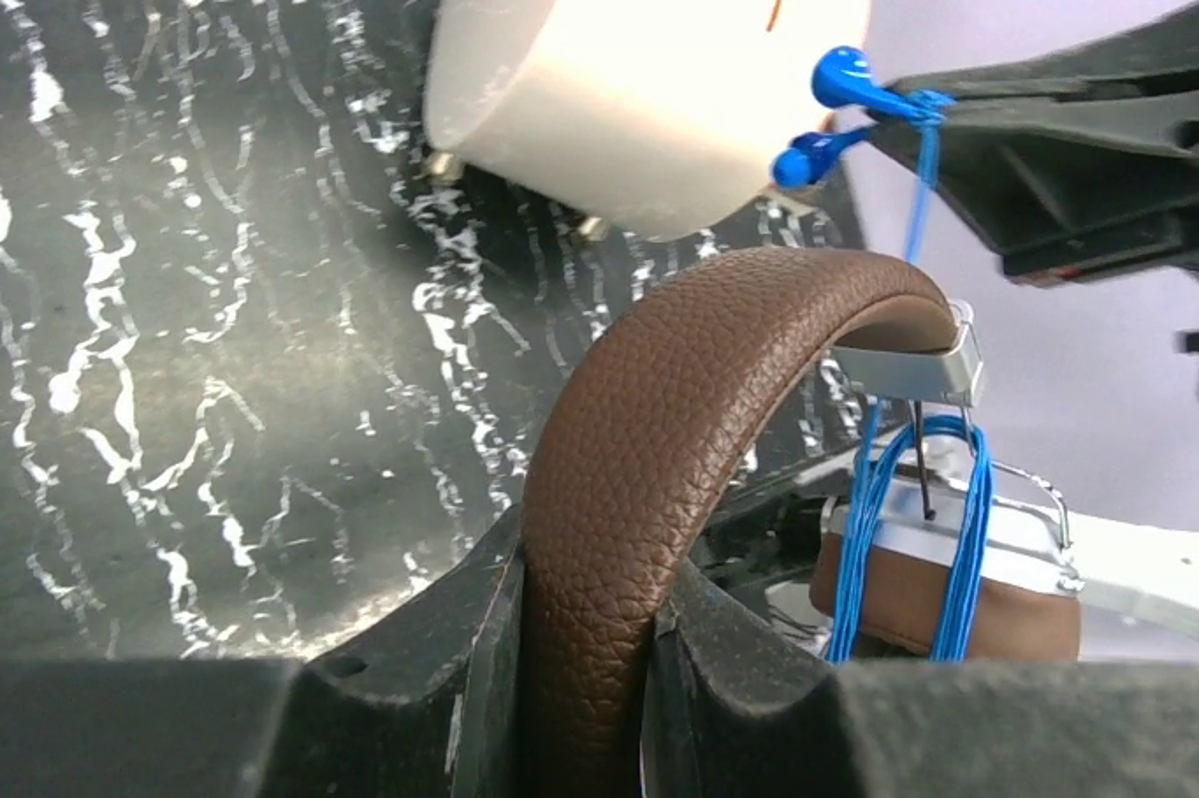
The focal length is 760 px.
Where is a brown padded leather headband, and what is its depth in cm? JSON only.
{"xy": [679, 385], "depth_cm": 10.5}
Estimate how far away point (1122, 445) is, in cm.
71.8
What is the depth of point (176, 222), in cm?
43.3
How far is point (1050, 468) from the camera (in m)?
0.776
